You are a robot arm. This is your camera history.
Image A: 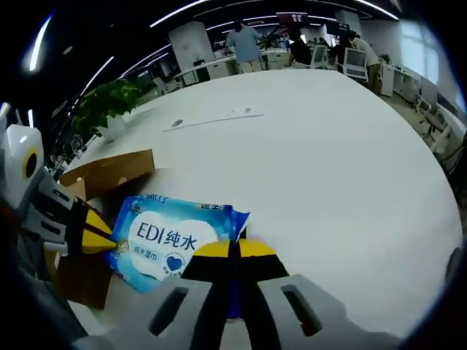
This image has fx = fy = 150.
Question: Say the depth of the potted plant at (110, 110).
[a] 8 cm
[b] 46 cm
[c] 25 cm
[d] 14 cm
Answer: b

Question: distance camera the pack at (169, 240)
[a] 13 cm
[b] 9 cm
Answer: a

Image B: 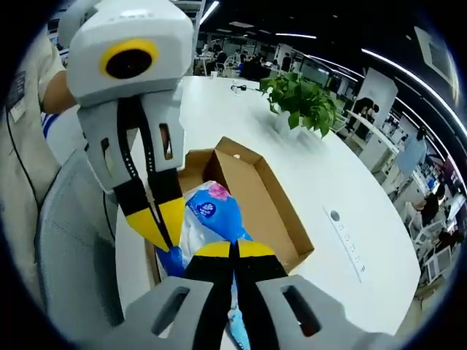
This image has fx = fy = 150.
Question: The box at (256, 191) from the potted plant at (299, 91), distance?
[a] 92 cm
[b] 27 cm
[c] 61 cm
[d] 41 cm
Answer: d

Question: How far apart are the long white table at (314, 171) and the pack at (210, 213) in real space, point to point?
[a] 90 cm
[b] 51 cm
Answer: b

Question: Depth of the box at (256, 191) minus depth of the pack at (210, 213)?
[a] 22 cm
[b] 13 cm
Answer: a

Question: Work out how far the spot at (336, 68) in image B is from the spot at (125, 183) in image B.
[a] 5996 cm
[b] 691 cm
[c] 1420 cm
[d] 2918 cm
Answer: b

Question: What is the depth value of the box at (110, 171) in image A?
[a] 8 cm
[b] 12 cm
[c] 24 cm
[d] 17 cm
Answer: d

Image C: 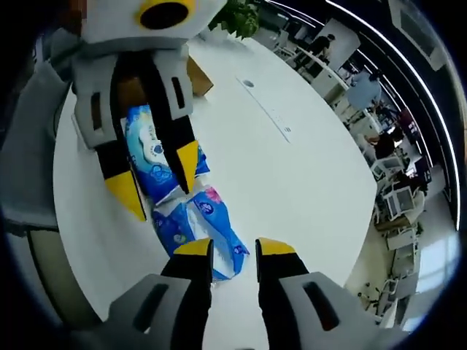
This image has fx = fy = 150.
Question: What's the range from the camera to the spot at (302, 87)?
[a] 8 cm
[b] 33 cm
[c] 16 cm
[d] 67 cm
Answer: d

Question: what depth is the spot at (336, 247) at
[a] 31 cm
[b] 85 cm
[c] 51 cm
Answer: a

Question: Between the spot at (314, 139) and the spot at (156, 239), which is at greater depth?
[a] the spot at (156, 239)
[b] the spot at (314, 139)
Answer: b

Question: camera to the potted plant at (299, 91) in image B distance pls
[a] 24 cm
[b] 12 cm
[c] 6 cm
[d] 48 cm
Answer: d

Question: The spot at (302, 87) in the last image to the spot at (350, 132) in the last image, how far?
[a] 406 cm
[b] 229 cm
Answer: b

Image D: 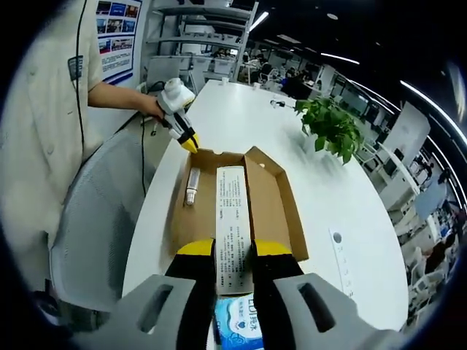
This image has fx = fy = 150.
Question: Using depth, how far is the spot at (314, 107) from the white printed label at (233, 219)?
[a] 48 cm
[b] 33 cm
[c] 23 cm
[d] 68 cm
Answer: d

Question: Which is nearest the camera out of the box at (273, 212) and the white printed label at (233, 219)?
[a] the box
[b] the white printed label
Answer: b

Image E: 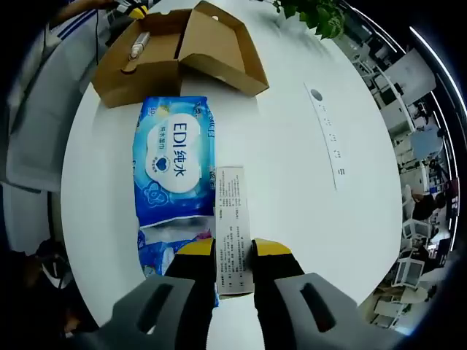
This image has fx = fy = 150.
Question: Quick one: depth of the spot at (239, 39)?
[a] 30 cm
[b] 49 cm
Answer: a

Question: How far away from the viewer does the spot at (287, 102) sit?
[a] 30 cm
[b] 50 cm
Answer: a

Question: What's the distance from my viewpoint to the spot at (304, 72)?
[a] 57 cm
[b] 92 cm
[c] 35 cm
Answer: c

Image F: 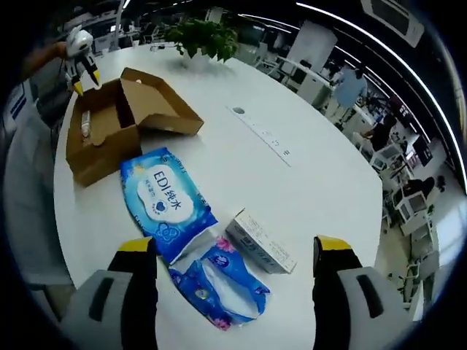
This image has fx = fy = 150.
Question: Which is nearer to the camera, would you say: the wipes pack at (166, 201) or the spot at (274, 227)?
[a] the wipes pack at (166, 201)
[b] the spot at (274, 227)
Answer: a

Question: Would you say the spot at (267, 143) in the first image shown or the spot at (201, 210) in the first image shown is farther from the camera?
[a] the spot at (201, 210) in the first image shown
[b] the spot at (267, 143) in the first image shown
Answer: b

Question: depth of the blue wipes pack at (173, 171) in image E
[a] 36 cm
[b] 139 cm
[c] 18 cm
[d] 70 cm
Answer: c

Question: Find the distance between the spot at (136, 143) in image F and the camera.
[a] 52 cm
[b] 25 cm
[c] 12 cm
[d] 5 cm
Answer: b

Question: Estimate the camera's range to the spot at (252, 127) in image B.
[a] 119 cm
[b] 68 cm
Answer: b

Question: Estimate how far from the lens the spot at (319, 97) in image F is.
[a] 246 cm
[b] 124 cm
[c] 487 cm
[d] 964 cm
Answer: a

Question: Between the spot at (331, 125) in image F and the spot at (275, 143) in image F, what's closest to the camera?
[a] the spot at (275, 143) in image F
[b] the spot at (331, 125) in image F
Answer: a

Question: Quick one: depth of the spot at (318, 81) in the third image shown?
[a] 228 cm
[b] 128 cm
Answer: a

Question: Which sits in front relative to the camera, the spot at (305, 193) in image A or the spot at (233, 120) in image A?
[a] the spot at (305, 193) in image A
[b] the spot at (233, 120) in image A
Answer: a

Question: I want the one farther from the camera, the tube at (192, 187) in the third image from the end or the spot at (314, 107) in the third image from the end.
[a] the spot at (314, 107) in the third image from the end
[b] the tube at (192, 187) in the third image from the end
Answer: a

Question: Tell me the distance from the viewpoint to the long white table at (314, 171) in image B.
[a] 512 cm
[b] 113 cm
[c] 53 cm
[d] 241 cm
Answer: c

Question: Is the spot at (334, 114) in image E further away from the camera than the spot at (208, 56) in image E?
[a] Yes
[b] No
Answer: a

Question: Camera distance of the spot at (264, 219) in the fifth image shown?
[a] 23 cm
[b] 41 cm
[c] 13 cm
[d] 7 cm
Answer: a

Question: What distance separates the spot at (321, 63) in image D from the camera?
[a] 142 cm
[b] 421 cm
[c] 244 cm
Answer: b

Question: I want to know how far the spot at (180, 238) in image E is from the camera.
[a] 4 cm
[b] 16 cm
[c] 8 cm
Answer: b

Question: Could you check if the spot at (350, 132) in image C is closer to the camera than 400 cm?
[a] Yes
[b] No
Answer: a

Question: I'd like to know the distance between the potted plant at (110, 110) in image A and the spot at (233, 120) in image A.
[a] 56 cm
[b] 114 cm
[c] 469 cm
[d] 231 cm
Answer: a

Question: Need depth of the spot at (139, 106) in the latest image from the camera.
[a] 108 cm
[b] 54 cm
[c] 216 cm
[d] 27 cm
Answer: d

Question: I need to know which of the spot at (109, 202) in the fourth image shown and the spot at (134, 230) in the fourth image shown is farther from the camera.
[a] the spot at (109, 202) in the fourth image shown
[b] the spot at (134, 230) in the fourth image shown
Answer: b

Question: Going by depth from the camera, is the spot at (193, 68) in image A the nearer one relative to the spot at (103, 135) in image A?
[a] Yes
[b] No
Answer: b

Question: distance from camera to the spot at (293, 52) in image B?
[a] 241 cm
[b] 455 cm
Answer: b

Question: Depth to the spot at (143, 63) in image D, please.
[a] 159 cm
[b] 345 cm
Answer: a

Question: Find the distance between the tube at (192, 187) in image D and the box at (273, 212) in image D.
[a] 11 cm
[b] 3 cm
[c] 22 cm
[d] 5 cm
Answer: c

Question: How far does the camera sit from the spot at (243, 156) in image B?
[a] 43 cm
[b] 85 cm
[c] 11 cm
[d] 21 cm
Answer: a

